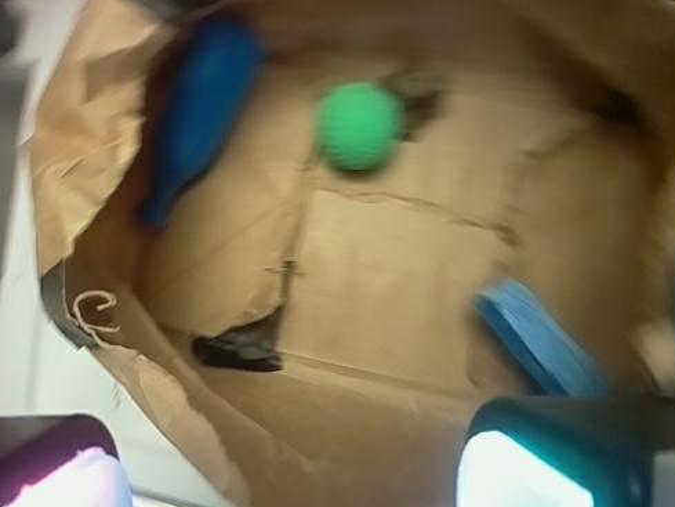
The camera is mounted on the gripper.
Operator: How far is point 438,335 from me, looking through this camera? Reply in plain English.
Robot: I'd estimate 0.24 meters.
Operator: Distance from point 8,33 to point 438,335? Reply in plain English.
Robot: I'd say 0.32 meters.
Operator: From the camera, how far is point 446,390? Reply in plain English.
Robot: It's roughly 0.24 meters from the lens.
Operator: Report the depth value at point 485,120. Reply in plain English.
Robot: About 0.25 meters.
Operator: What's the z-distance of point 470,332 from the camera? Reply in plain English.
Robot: Around 0.24 meters.
